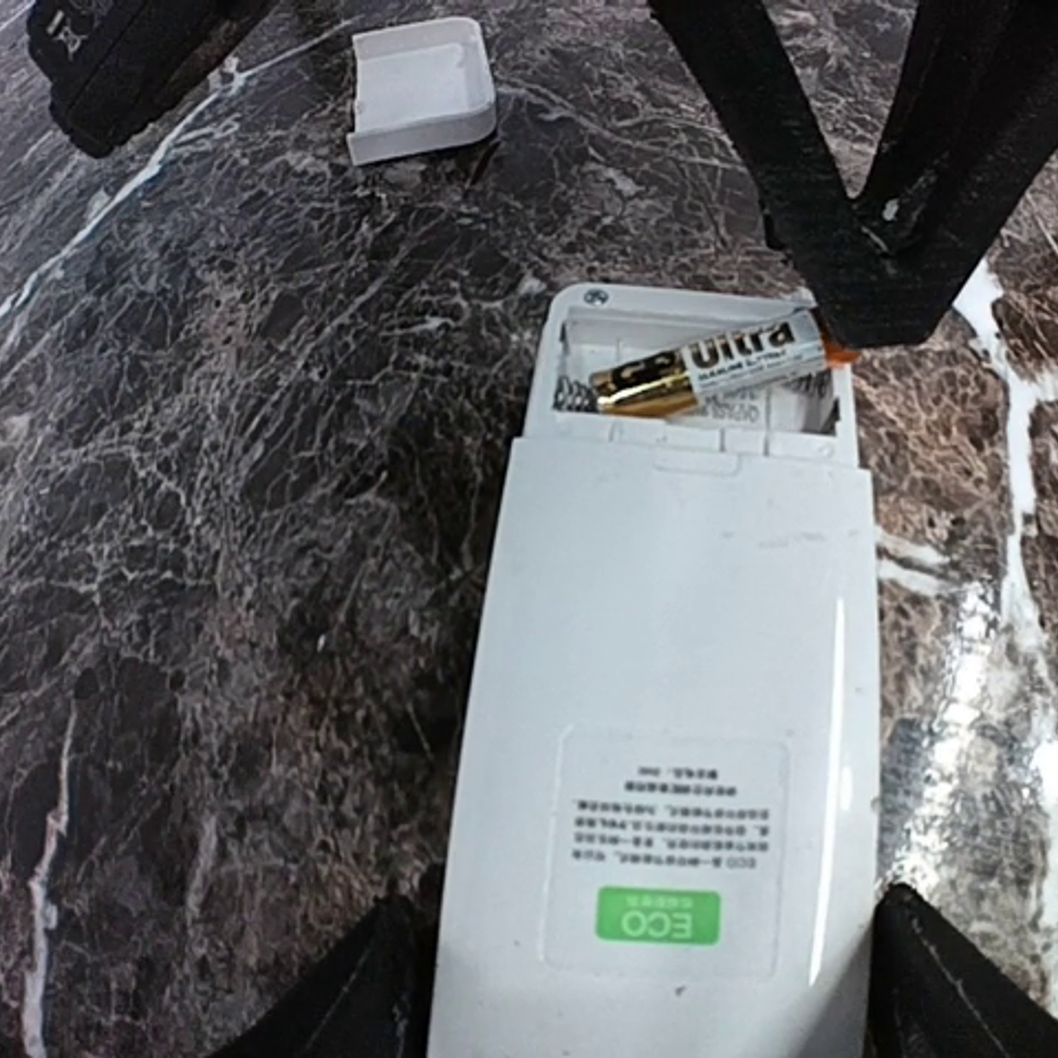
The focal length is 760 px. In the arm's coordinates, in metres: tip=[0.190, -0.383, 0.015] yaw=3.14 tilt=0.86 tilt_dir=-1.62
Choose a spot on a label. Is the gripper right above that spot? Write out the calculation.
Label: pixel (671, 847)
Going straight down, the gripper lands at: (649, 932)
Gap right in the image ~ 0.003 m
Gap up in the image ~ 0.012 m
Image right, in the arm's axes = (cos(yaw), sin(yaw)) = (cos(3.14), sin(3.14)) = (-1.000, 0.002)
Image up, in the arm's axes = (-sin(yaw), cos(yaw)) = (-0.002, -1.000)
Move = gap right * image right + gap up * image up = 0.003 * (-1.000, 0.002) + 0.012 * (-0.002, -1.000) = (-0.003, -0.012) m
Goal = tip + move = (0.190, -0.383) + (-0.003, -0.012) = (0.187, -0.395) m
Distance to move = sqrt((-0.003)**2 + (-0.012)**2) = 0.012 m
Lined up (within 0.02 m)? 0.012 < 0.02, so yes
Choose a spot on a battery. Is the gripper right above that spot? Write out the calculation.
Battery: pixel (706, 364)
Going straight down, the gripper lands at: (649, 932)
Gap right in the image ~ 0.011 m
Gap up in the image ~ 0.083 m
Image right, in the arm's axes = (cos(yaw), sin(yaw)) = (cos(3.14), sin(3.14)) = (-1.000, 0.002)
Image up, in the arm's axes = (-sin(yaw), cos(yaw)) = (-0.002, -1.000)
Move = gap right * image right + gap up * image up = 0.011 * (-1.000, 0.002) + 0.083 * (-0.002, -1.000) = (-0.011, -0.083) m
Goal = tip + move = (0.190, -0.383) + (-0.011, -0.083) = (0.179, -0.466) m
Distance to move = sqrt((-0.011)**2 + (-0.083)**2) = 0.084 m
Lined up (within 0.02 m)? 0.084 >= 0.02, so no
